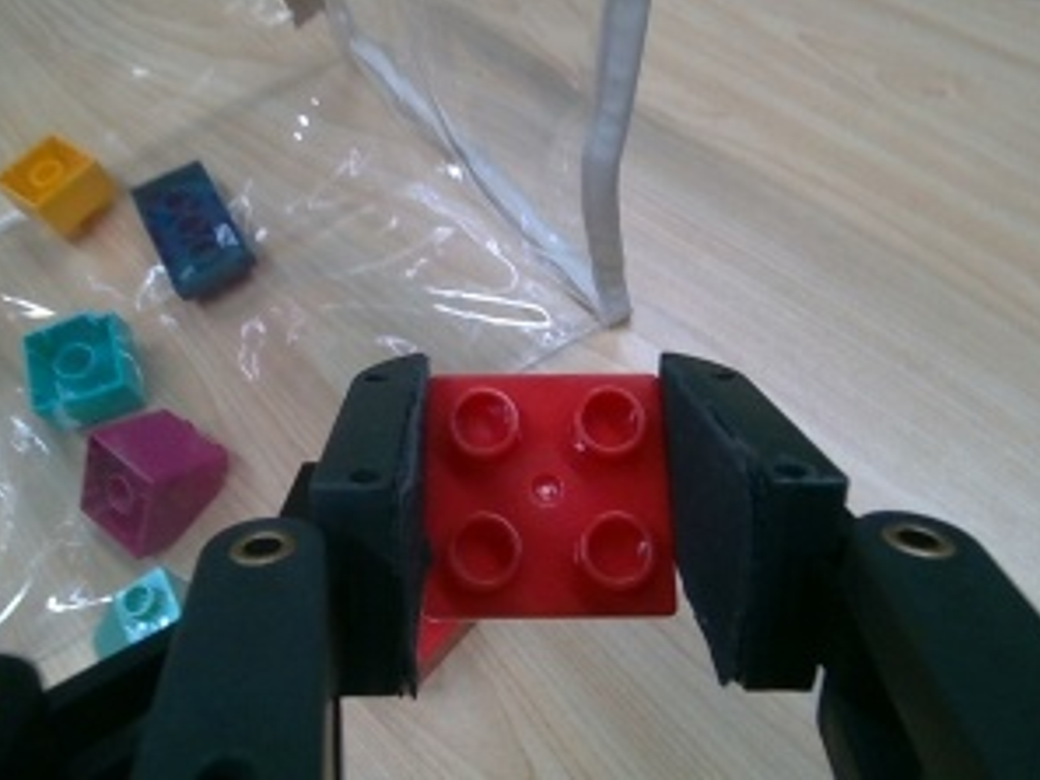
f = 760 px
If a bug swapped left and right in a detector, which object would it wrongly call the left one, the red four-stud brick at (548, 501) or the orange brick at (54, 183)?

the red four-stud brick

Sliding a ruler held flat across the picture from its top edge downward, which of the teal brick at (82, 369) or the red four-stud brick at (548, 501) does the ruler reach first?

the teal brick

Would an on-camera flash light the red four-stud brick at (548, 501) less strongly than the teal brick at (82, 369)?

no

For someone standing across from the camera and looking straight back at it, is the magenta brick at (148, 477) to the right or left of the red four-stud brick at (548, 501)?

right

